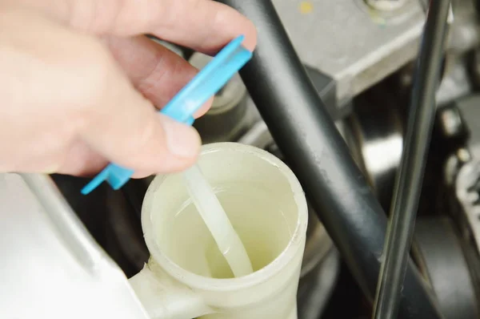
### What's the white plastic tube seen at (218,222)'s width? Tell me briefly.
0.3 in, roughly.

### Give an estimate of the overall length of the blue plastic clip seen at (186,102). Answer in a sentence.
My estimate is 2.9 in.

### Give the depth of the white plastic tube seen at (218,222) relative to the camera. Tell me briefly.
About 11.2 in.

